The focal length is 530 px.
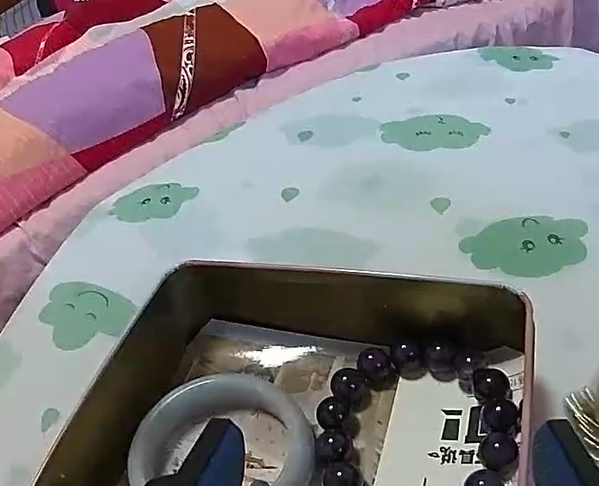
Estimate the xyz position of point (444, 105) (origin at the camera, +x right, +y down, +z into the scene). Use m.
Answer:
(0.101, -0.099, 0.361)

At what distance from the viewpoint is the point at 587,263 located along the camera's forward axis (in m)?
0.229

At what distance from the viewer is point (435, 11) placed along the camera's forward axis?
1023 mm

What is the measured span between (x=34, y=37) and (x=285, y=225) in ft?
3.021

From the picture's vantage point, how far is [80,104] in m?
0.738

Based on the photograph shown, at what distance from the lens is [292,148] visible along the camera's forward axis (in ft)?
1.182

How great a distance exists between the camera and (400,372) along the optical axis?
0.691 feet

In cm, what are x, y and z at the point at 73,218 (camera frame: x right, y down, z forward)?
(-32.2, -3.9, 70.6)

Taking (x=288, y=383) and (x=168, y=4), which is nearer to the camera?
(x=288, y=383)

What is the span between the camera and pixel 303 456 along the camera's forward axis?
6.92 inches

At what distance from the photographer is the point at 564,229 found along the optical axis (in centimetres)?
25.0

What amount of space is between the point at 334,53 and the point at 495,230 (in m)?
0.726

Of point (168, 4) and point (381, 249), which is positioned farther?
point (168, 4)

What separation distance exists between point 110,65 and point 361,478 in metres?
0.774

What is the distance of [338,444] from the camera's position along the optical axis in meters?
0.179

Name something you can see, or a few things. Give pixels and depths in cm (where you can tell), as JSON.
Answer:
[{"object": "purple bead bracelet", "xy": [450, 435]}, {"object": "pale jade bangle", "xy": [214, 404]}, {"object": "open pink tin", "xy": [519, 482]}, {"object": "patchwork quilt", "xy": [207, 41], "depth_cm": 82.9}]

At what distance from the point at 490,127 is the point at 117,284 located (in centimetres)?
25.2

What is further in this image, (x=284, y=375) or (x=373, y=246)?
(x=373, y=246)
